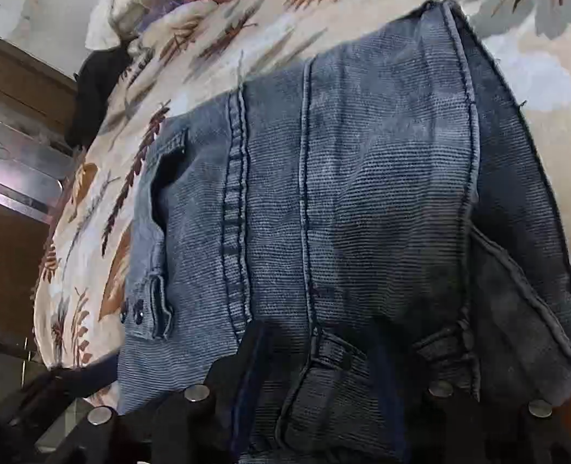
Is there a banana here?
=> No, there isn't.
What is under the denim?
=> A cream-coloured fabric with a leafy print is under the denim.
Give me the range from the camera to the spot at pixel 256,266. (Unit: mm)
=> approximately 128 millimetres
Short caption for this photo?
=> Folded denim on patterned fabric
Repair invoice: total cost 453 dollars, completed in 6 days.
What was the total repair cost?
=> The total repair cost was 453 dollars.
